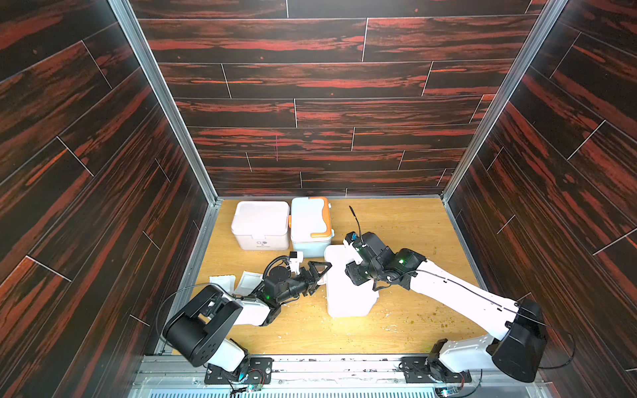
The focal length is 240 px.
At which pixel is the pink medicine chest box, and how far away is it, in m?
(256, 226), 0.931 m
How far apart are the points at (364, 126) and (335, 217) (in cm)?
42.0
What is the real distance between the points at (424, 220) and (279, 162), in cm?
71.9
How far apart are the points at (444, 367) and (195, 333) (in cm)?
62.0
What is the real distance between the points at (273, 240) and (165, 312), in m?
0.471
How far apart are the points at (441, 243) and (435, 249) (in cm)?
5.8
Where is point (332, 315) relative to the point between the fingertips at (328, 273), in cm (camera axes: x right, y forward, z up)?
1.4, 2.5, -15.4
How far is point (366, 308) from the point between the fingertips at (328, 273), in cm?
17.1
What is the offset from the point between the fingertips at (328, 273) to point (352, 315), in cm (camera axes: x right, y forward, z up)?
8.4, 2.9, -15.4
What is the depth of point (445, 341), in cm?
67.1
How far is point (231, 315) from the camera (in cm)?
47.0
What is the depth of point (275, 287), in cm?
66.0
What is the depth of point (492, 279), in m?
0.944
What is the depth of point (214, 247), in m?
1.054
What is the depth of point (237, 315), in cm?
48.5
